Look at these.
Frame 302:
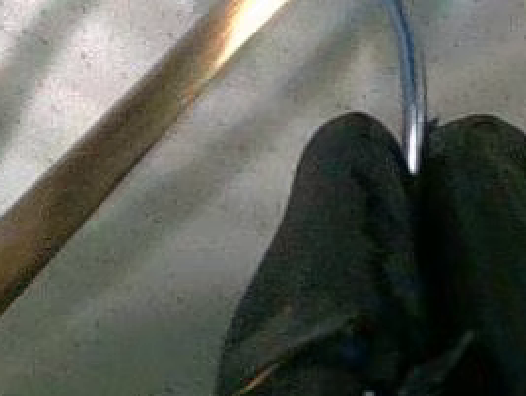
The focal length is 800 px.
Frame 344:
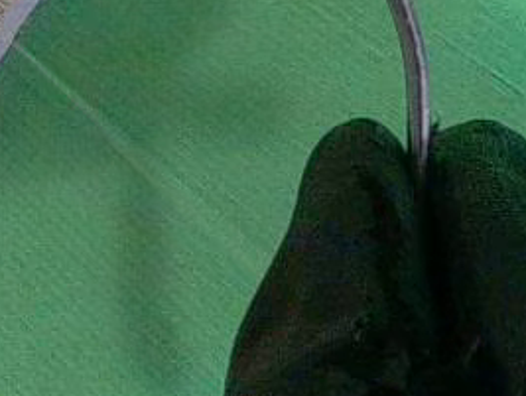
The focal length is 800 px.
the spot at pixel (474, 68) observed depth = 0.194 m
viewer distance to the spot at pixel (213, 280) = 0.223 m
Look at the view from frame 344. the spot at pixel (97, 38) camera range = 0.228 m
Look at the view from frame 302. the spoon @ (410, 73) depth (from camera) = 0.105 m
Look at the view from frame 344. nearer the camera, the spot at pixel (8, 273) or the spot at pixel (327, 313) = The spot at pixel (327, 313)
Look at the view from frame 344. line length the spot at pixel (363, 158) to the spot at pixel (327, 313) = 0.021 m
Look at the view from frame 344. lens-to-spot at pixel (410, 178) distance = 0.088 m
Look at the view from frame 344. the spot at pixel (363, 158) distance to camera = 0.083 m
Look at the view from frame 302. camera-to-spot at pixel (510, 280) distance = 0.068 m
